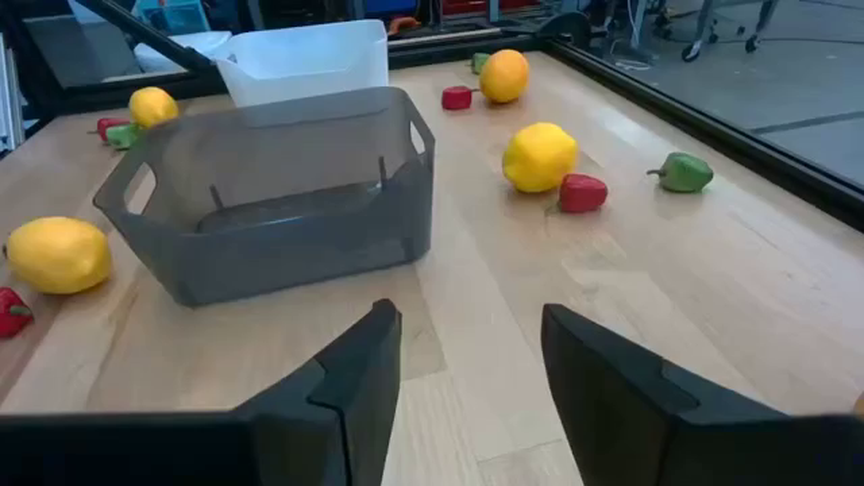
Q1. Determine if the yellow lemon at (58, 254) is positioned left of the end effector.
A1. Yep.

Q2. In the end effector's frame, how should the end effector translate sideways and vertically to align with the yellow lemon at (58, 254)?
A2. Left: 250 millimetres / down: 46 millimetres.

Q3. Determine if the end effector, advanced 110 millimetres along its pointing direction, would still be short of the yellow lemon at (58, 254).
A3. Yep.

